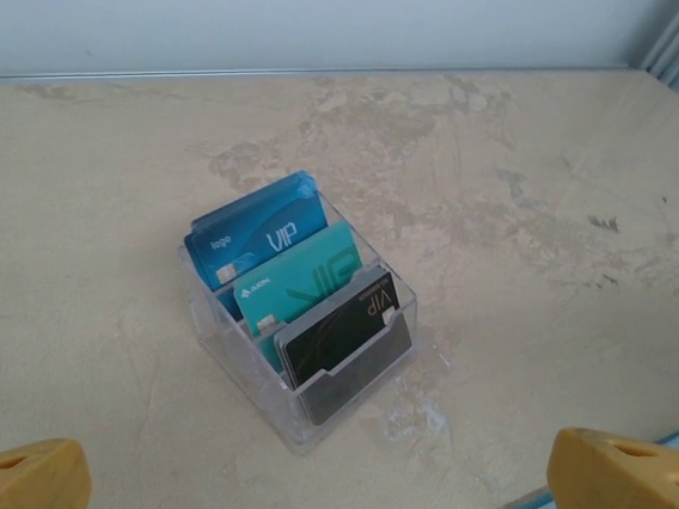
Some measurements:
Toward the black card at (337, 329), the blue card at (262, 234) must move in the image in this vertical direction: down.
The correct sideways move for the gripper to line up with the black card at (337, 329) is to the right.
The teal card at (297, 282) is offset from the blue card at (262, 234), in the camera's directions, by 0.8 in to the right, 1.1 in down and 0.2 in back.
